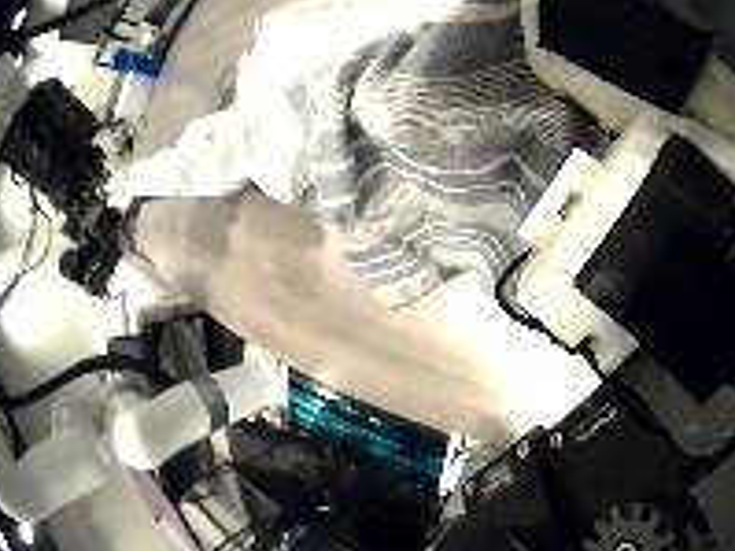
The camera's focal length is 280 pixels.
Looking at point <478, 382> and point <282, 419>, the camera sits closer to point <478, 382>.
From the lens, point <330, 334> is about 0.339 meters away.
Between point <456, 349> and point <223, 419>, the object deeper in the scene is point <223, 419>.
